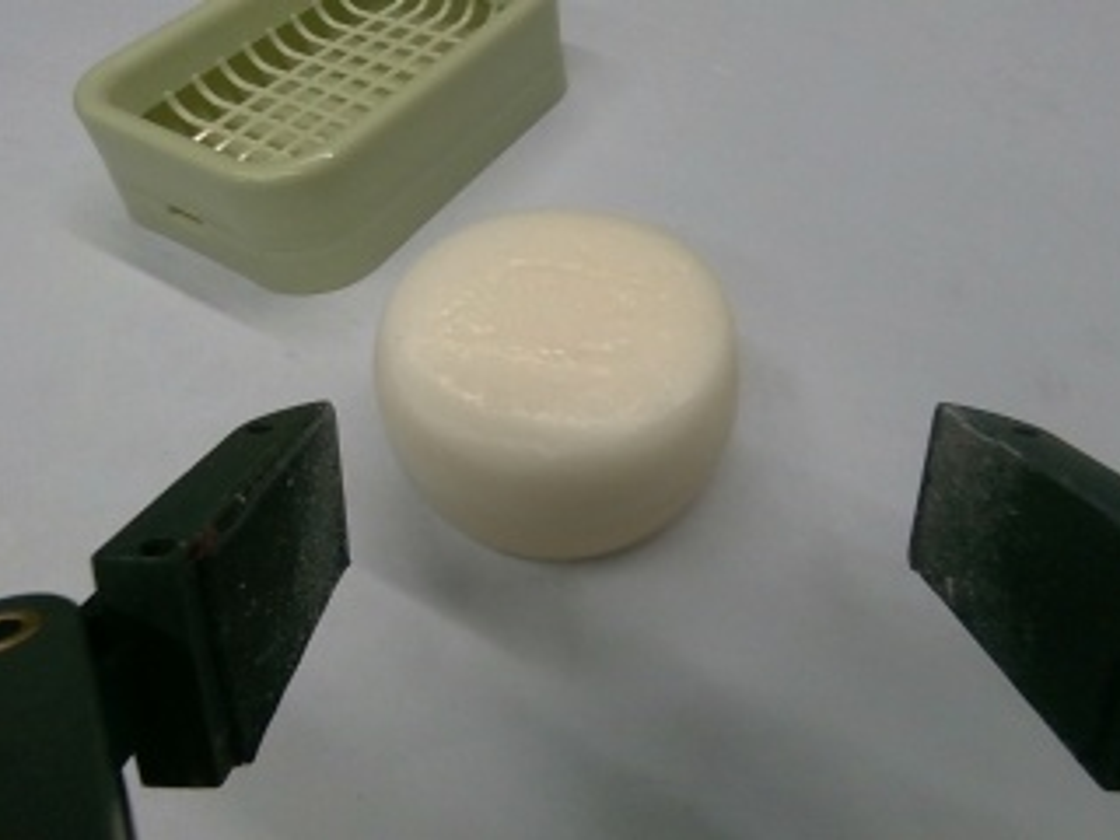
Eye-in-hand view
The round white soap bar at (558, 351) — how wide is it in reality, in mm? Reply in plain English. 59 millimeters
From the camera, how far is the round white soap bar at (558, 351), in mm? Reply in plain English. 127 millimeters.
